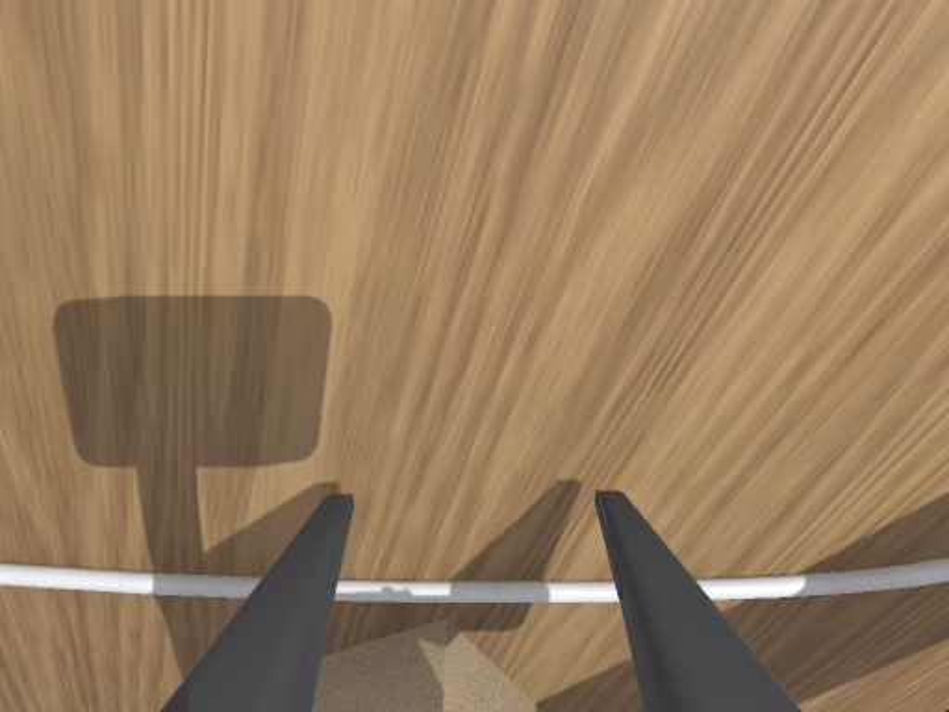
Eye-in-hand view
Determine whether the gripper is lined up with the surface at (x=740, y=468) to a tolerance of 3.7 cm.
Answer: no
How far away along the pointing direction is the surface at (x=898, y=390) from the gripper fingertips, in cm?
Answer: 1.3 cm
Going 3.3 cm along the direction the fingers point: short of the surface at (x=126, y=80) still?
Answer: no
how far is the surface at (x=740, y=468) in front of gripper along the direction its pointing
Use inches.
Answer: 0.6 in
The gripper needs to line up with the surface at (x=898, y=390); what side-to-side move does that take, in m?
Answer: right by 0.112 m
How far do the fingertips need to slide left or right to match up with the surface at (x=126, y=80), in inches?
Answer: left by 2.6 in
